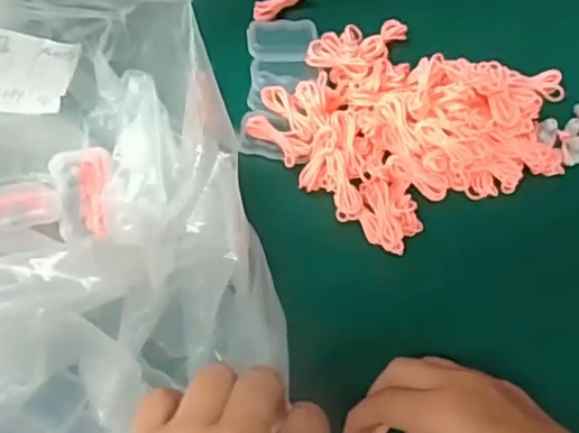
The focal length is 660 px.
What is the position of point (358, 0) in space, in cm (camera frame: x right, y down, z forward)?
(6.9, -21.6, 66.6)

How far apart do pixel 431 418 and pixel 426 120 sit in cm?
22.8

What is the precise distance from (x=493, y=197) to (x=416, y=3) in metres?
0.276

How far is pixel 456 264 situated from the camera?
1.622ft

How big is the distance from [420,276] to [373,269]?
0.116ft

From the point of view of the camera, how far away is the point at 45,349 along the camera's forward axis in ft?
0.947

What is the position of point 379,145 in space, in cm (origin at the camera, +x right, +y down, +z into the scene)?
(6.4, -5.0, 47.0)

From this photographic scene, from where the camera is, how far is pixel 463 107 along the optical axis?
46.6cm

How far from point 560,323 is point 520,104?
159mm

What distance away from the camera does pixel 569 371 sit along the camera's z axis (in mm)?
474

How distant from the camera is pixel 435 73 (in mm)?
487

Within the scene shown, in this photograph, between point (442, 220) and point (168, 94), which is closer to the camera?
point (168, 94)

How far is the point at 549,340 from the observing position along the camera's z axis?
0.482 m

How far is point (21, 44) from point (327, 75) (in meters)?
0.229

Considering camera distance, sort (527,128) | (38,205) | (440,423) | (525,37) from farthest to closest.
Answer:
(525,37)
(527,128)
(38,205)
(440,423)

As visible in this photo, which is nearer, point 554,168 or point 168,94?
point 168,94

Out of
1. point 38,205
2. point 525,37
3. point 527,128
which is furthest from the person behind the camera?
point 525,37

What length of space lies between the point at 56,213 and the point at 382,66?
0.266 meters

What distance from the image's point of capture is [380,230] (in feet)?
1.444

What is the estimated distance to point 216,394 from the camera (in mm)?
264

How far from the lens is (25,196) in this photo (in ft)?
1.187

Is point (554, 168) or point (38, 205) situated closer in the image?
point (38, 205)

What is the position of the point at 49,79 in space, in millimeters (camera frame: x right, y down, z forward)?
(-138, -79, 377)
